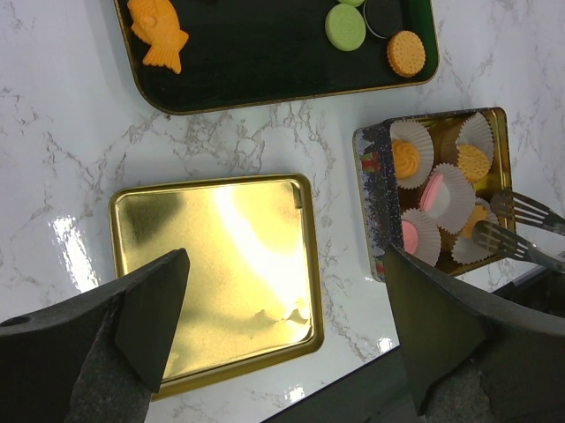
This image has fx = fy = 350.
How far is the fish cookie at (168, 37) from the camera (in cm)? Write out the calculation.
True span ≈ 3.8 cm
Endpoints: (138, 37), (188, 37)
Apparent span = 188 − 138 = 50 px
Distance from the camera = focal length × true span ÷ apparent span = 350 × 3.8 ÷ 50 = 26.6 cm
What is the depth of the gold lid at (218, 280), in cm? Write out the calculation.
True span ≈ 17.6 cm
Endpoints: (206, 179), (231, 377)
Apparent span = √((231 − 206)² + (377 − 179)²) = 200 px
Distance from the camera = focal length × true span ÷ apparent span = 350 × 17.6 ÷ 200 = 30.8 cm
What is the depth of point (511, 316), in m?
0.072
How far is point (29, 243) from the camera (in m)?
0.251
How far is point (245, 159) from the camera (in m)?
0.316
